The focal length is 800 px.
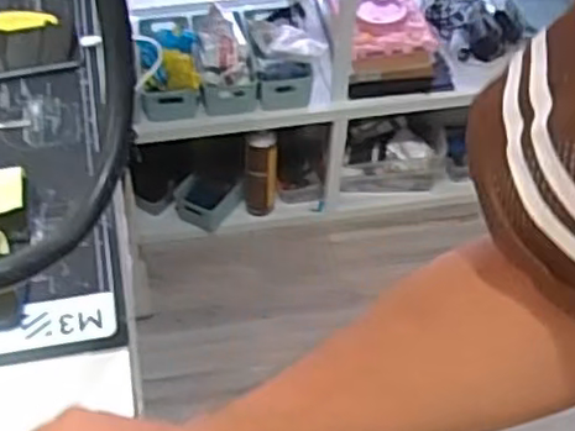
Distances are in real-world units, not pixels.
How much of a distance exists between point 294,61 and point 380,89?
177 millimetres

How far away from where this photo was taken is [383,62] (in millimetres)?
1548

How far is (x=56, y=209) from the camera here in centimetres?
68.2

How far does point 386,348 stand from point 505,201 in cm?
9.4

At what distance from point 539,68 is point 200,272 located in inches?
51.87

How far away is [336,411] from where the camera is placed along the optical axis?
0.395 m

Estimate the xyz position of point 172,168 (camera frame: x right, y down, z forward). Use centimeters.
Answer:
(-22.6, -9.2, 156.6)

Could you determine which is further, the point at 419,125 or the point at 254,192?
the point at 419,125

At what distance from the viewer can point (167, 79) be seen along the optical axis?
1.437 m

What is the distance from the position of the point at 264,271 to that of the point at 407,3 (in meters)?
0.604

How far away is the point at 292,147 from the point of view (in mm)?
1715

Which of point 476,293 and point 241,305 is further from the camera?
point 241,305

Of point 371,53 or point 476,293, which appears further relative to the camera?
point 371,53

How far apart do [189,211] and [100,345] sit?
3.456 feet

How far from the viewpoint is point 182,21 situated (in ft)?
5.087

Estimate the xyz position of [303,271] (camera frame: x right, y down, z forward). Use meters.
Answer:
(0.032, 0.114, 1.629)

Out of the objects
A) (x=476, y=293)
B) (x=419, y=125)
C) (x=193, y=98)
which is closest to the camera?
(x=476, y=293)

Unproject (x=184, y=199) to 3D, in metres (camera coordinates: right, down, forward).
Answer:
(-0.210, -0.033, 1.621)

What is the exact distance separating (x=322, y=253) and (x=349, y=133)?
0.855 ft

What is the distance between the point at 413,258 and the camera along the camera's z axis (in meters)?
1.666

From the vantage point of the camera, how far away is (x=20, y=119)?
75.4cm

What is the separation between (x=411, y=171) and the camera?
1694 millimetres

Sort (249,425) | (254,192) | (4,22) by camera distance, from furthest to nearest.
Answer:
1. (254,192)
2. (4,22)
3. (249,425)
